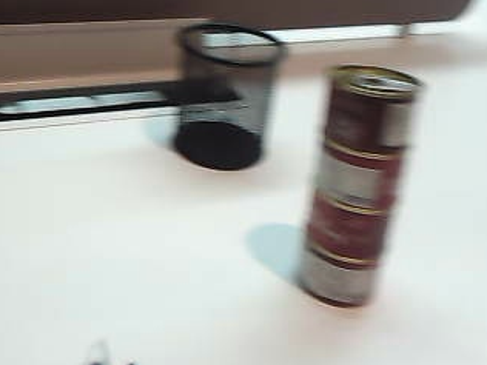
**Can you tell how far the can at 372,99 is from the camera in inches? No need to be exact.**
Approx. 15 inches

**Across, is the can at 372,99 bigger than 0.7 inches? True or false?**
True

